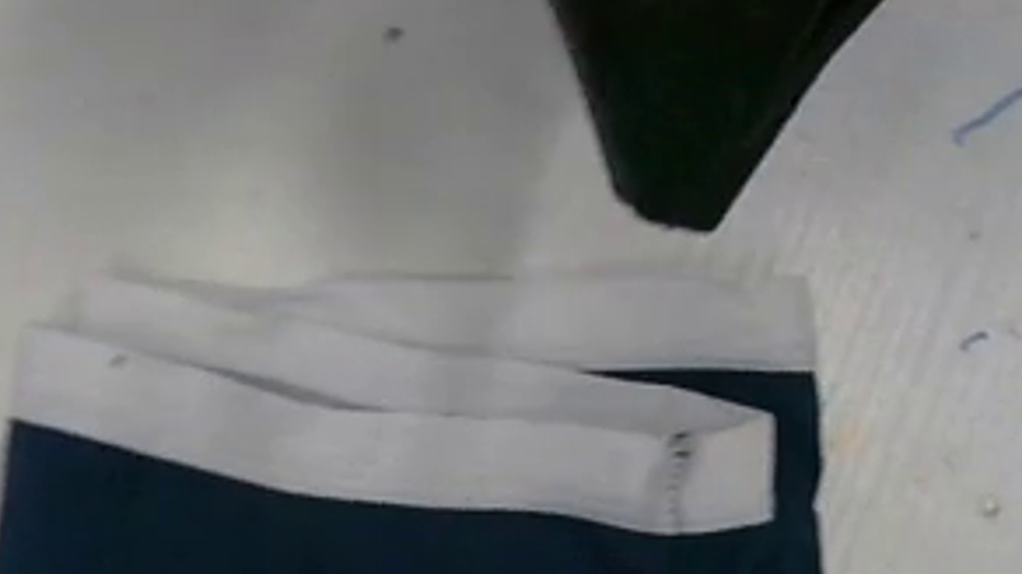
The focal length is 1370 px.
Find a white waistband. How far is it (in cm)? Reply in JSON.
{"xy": [687, 484], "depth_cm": 25.0}
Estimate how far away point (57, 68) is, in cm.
25.3
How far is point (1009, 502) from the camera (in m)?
0.251
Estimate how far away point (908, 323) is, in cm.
25.2
